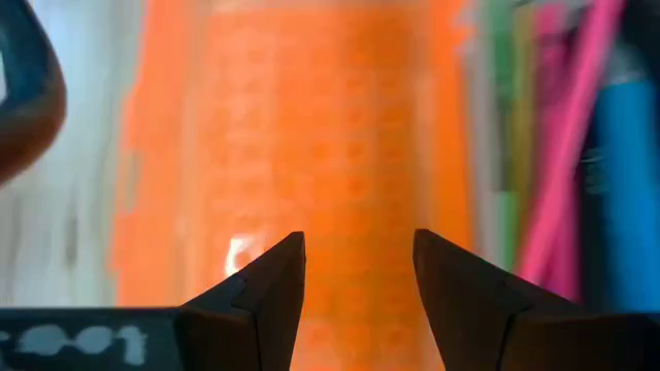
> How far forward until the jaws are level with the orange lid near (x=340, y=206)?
0.049 metres.
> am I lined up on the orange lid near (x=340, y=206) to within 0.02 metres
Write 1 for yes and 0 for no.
1
